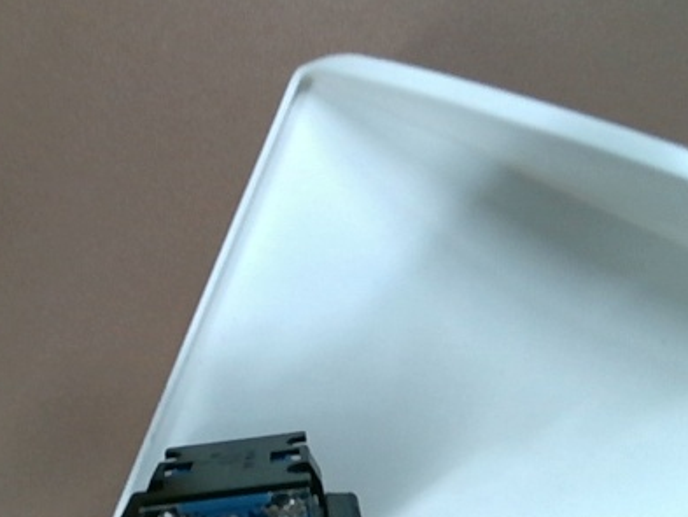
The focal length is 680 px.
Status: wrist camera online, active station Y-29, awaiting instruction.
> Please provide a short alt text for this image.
Gripper over a tray's corner
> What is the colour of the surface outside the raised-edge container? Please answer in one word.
Brown
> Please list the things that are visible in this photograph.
White tray, brown surface, black gripper part
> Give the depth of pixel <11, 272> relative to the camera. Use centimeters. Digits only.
23.9
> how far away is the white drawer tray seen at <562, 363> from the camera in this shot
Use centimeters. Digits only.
21.6
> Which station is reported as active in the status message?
Y-29
